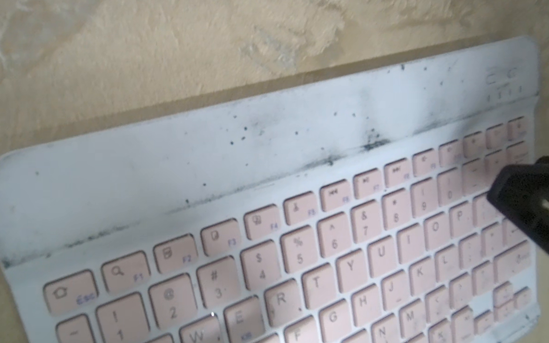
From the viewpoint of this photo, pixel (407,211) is 146 mm away.
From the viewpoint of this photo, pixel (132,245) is 84 mm away.
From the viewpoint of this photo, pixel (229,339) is 103 mm away.
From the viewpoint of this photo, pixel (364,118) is 131 mm away.
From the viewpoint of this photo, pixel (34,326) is 70 mm away.
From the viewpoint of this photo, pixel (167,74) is 88 mm away.
